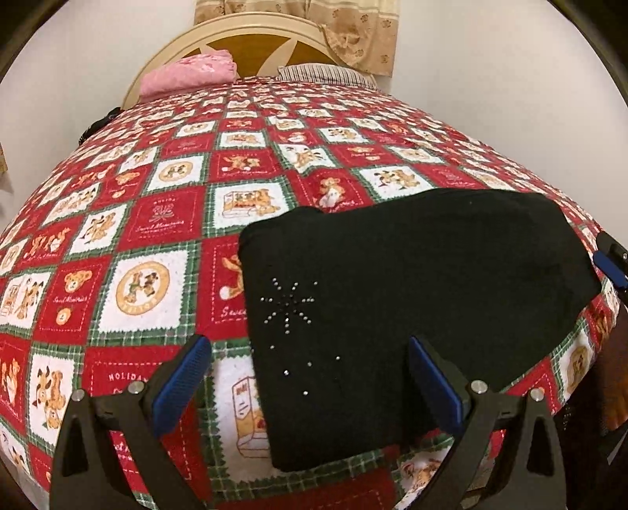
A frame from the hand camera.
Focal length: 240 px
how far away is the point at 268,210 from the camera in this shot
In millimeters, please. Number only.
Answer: 227
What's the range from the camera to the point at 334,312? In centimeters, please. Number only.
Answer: 12.6
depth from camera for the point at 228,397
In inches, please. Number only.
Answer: 4.5
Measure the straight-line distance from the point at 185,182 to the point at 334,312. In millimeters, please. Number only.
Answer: 245
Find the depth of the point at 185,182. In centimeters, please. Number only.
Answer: 25.6
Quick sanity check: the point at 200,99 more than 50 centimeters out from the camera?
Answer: Yes.
